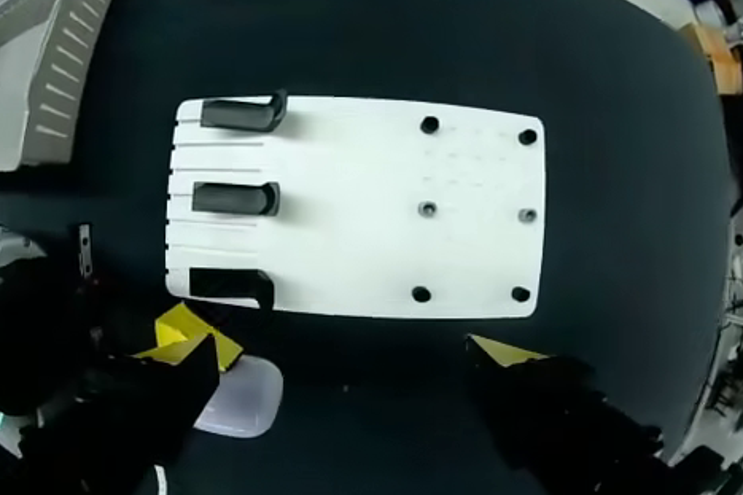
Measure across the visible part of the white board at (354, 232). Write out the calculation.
Real size ≈ 15.9 cm
Edge pixels: (351, 316), (361, 99)
Size in the image = √((361 - 351)² + (316 - 99)²) = 217 px
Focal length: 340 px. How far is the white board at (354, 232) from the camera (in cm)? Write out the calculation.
Distance from the camera = focal length · real size / size in the image = 340 · 15.9 / 217 = 24.9 cm
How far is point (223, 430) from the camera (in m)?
0.113
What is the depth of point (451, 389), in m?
0.239
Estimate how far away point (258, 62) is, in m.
0.249
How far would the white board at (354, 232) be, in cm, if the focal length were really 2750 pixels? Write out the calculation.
Distance from the camera = focal length · real size / size in the image = 2750 · 15.9 / 217 = 201.5 cm
